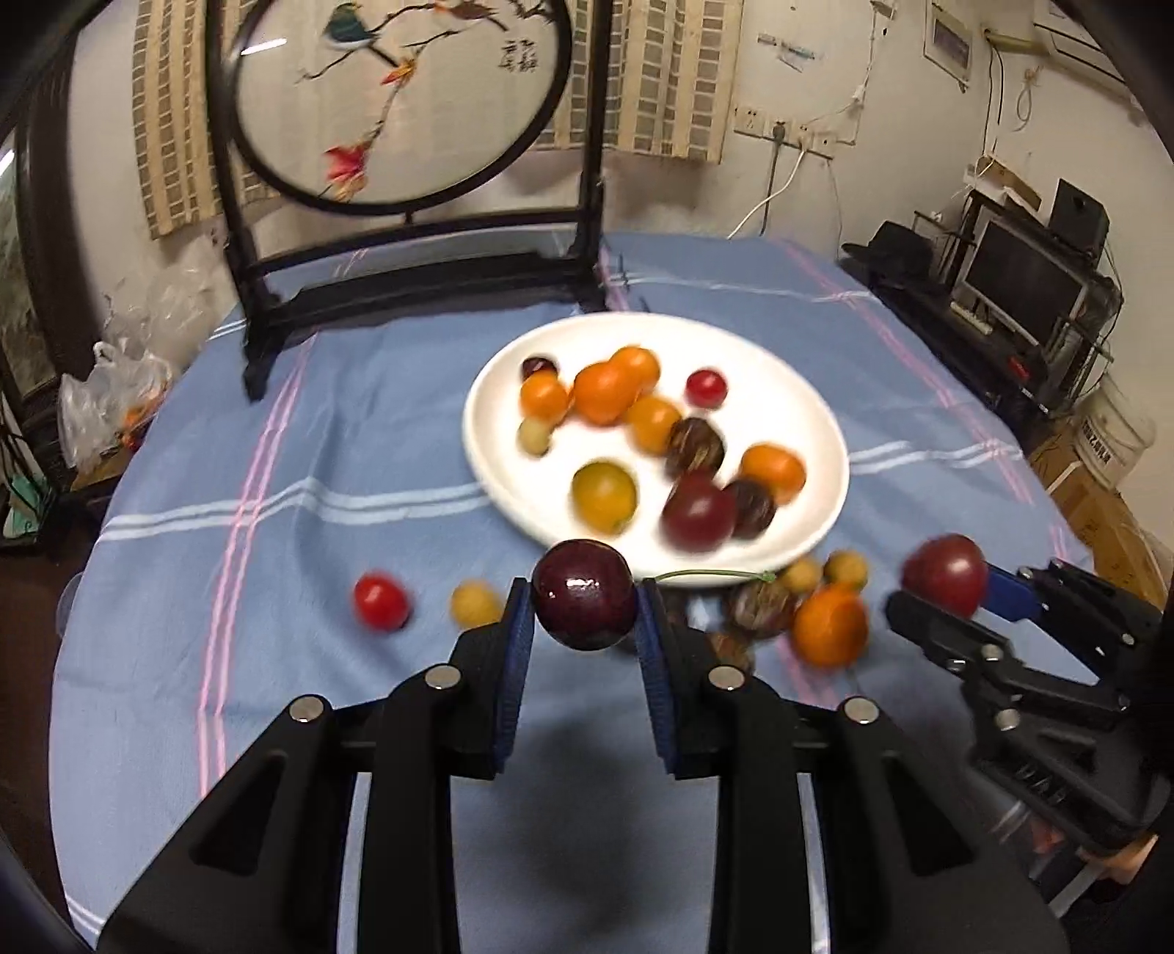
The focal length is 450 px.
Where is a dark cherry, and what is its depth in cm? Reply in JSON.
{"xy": [585, 593], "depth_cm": 10.8}
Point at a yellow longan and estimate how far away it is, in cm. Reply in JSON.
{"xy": [475, 604], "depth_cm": 20.4}
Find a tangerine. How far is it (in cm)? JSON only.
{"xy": [830, 628], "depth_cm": 18.7}
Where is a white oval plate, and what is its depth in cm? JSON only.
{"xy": [808, 397], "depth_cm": 30.9}
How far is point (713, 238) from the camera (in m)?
0.625
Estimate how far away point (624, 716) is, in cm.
18.9
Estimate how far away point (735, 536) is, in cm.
23.8
